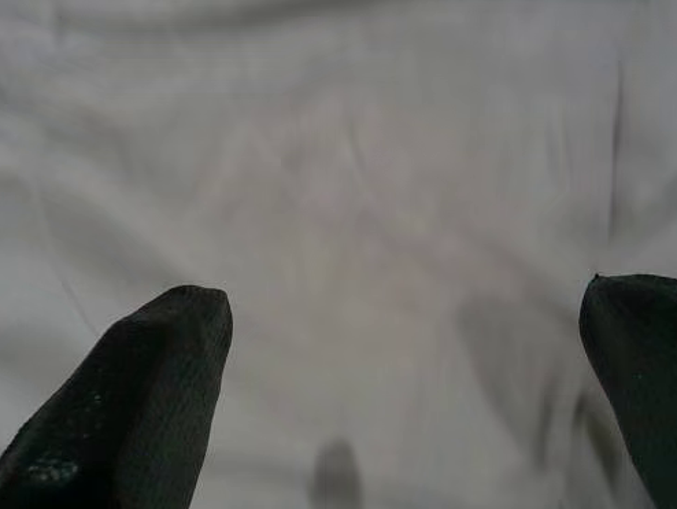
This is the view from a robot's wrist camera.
In this image, the depth of the surface at <402, 491> is roughly 141 millimeters.
The surface at <280, 33> and the surface at <388, 247> are 121 millimeters apart.
The real-world distance between the surface at <256, 140> and the surface at <402, 491> is approximately 138 millimeters.
